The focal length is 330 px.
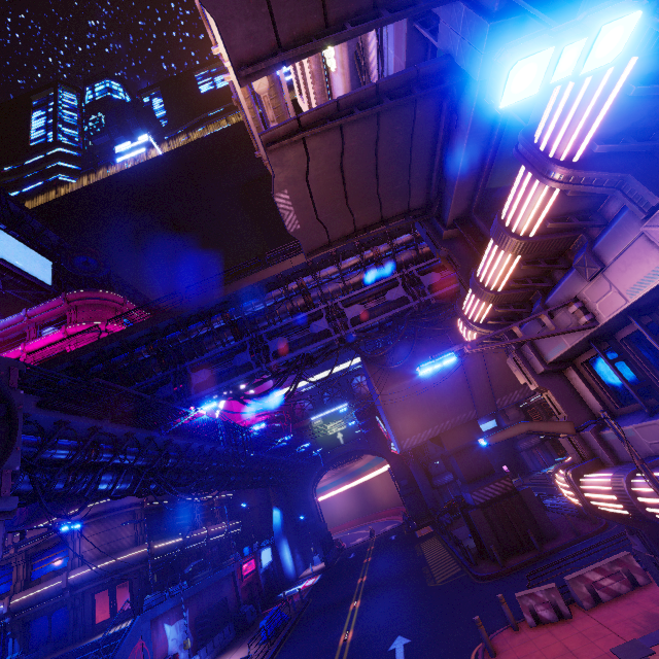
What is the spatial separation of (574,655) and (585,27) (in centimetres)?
1472

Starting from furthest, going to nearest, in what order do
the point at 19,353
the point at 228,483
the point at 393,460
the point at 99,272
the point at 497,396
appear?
the point at 393,460 > the point at 99,272 > the point at 19,353 > the point at 228,483 > the point at 497,396

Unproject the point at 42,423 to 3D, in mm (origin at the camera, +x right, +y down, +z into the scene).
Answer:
(-10315, 3389, 11852)

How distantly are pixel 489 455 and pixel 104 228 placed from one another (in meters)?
81.1

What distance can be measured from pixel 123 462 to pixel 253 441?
12.3m

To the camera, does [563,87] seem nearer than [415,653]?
Yes

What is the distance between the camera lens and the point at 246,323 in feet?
67.4

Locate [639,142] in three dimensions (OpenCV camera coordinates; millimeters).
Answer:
(3703, -2229, 3930)

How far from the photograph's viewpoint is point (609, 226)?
5.02 metres

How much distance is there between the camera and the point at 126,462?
15.9 meters

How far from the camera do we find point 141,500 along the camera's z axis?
30.8 metres

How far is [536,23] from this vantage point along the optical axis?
517 cm

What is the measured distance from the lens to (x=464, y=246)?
32.6 feet

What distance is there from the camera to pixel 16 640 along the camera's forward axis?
82.3 ft

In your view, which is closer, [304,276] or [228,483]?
[304,276]

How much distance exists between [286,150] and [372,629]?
74.2ft

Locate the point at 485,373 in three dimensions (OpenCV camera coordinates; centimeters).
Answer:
(1021, 286, 2156)

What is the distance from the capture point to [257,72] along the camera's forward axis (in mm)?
5590

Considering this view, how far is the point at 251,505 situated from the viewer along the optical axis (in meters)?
47.8

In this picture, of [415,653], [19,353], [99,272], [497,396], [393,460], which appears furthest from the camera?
[393,460]

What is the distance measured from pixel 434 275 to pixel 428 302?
1631mm

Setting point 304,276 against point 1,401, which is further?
point 304,276

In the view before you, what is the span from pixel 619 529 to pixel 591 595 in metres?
7.84
